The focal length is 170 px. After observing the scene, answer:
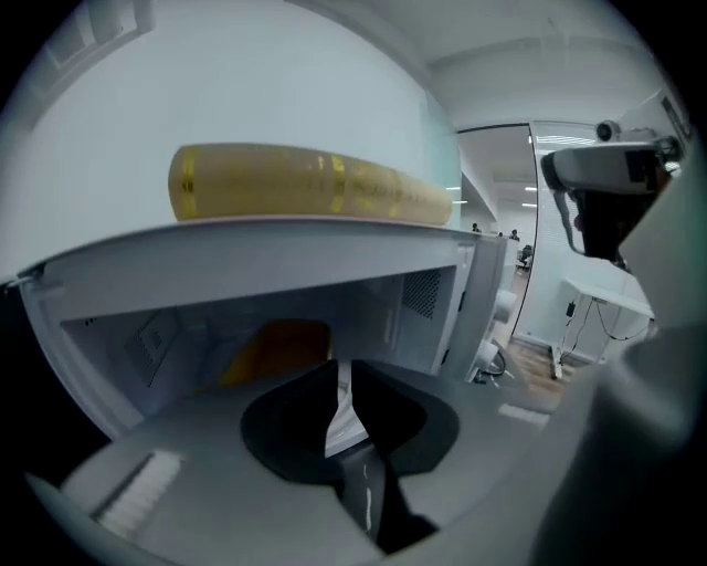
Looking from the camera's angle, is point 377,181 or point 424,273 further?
point 424,273

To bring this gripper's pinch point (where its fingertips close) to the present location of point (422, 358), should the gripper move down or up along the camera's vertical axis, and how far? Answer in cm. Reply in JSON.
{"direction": "down", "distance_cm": 4.3}

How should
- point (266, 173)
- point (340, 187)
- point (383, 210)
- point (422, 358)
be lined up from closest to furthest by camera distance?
1. point (266, 173)
2. point (340, 187)
3. point (383, 210)
4. point (422, 358)

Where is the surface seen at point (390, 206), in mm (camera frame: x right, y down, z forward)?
(28, -54, 113)

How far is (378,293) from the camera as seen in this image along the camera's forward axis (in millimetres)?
231

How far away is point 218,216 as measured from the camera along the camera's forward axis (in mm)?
63

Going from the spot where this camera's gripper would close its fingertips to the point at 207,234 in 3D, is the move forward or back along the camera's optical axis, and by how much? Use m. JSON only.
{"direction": "back", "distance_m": 0.065}

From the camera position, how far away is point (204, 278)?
0.156 ft

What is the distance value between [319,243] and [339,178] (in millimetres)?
49

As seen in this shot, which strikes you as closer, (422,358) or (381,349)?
(422,358)

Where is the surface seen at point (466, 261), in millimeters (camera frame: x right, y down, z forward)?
(116, -20, 149)

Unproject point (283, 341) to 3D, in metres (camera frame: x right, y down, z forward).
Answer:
(-0.111, 0.096, 0.248)

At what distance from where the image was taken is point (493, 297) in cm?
14.7

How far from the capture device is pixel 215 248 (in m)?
0.05

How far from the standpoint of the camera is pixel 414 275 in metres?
0.18

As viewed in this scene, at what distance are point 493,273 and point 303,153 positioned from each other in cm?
19.7

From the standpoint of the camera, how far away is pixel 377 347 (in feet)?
0.81

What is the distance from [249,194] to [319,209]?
3.8 centimetres

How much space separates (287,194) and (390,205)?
2.81 inches

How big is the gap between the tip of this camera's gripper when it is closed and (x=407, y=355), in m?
0.12

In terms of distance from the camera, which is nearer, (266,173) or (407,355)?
(266,173)

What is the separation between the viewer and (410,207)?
0.12m

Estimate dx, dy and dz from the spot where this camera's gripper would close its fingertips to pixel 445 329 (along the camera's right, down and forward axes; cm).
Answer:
(9.4, 0.0, 5.5)

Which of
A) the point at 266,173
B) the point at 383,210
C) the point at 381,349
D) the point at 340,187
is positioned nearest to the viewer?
the point at 266,173

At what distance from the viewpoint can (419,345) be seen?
18.9cm

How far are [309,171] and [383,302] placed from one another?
184 millimetres

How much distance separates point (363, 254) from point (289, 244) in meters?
0.04
